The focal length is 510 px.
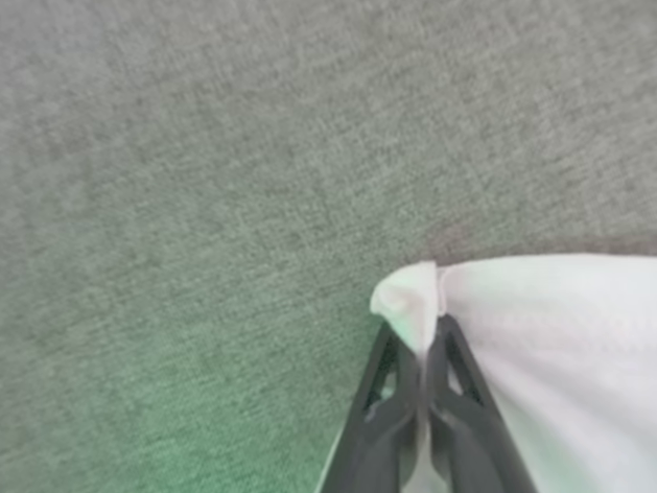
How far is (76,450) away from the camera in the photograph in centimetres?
10.8

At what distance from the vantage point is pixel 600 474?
0.304ft

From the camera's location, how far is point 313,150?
0.342 feet

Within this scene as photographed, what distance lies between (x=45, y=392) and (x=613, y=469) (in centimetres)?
11.2

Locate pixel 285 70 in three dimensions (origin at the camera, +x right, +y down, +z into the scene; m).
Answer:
(-0.009, -0.036, 0.106)

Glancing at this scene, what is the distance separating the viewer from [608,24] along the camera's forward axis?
9.5 cm

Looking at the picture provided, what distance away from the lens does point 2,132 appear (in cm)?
11.4

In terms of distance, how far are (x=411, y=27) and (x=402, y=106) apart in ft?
0.05

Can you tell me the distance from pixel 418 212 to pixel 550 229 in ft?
0.09

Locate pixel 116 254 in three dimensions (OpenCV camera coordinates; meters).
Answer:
(-0.041, 0.001, 0.110)

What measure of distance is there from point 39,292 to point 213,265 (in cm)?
3.4

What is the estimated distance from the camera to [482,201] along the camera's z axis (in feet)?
0.32

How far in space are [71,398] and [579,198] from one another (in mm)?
106

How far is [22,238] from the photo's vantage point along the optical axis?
11.2cm

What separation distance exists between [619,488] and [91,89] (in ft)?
0.43

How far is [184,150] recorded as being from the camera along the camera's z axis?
10.9 centimetres

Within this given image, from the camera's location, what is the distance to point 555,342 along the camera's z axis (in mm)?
96

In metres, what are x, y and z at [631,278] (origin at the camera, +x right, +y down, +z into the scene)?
(0.059, 0.006, 0.092)
